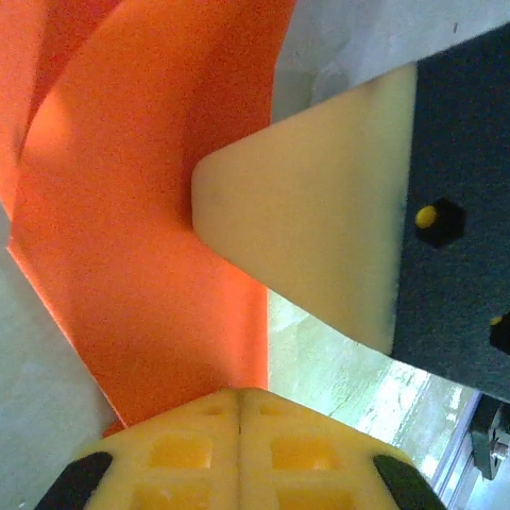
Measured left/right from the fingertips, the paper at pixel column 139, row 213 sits 0.016 m to the left.
